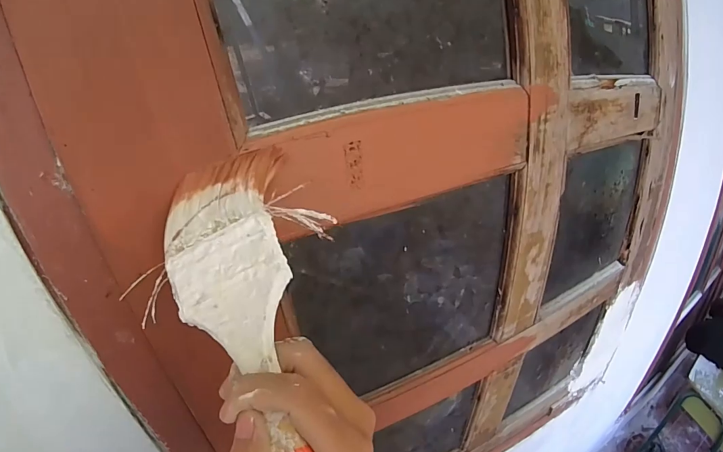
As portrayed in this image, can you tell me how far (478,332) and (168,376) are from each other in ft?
1.07

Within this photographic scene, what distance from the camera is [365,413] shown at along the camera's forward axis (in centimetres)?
20.5

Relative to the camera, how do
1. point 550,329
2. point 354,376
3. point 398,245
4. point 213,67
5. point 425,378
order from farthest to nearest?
point 550,329 → point 425,378 → point 354,376 → point 398,245 → point 213,67

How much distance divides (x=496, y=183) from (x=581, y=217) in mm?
176

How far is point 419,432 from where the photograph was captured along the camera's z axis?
50.0 centimetres

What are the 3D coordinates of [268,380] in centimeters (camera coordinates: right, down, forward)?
(-4.0, 6.8, 17.1)

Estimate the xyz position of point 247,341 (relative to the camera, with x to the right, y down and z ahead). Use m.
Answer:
(-0.055, 0.056, 0.190)

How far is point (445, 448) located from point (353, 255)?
16.77 inches

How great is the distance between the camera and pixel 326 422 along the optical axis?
173 millimetres

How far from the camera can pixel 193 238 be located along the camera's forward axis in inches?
8.33

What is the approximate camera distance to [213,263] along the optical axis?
205mm

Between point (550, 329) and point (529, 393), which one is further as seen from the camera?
point (529, 393)

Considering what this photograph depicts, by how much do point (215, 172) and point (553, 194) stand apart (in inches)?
12.50

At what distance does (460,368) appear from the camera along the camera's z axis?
0.45m

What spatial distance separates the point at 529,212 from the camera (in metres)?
0.38

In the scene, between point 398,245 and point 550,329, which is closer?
point 398,245

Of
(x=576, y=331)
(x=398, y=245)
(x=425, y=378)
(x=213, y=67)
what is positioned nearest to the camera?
(x=213, y=67)

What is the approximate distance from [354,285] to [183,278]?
0.511 ft

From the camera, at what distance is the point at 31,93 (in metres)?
0.16

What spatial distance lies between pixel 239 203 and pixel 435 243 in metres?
0.19

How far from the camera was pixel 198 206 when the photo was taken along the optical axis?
8.54 inches

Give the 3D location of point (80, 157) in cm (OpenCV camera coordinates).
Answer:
(-14.7, -4.3, 18.5)
